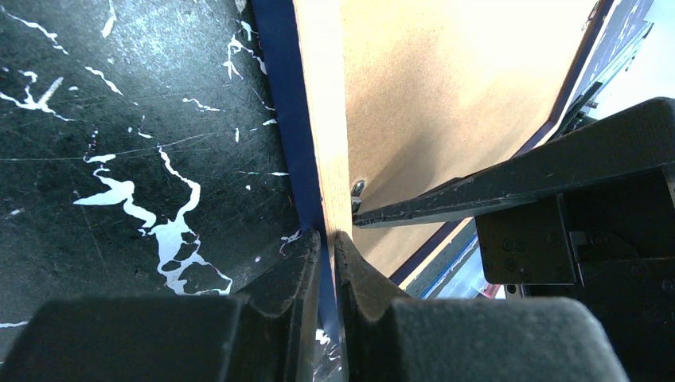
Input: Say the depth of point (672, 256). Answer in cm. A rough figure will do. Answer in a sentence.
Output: Point (672, 256) has a depth from the camera of 13 centimeters.
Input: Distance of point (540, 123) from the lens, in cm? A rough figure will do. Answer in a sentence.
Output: The depth of point (540, 123) is 34 centimeters.
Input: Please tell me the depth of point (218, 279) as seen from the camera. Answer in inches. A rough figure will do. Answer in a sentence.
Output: Point (218, 279) sits 5 inches from the camera.
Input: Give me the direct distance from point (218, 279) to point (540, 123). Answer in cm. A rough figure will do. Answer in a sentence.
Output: A string stretched from point (218, 279) to point (540, 123) would measure 34 centimeters.
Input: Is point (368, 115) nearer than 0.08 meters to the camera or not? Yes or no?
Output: no
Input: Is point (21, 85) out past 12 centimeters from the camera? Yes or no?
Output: no
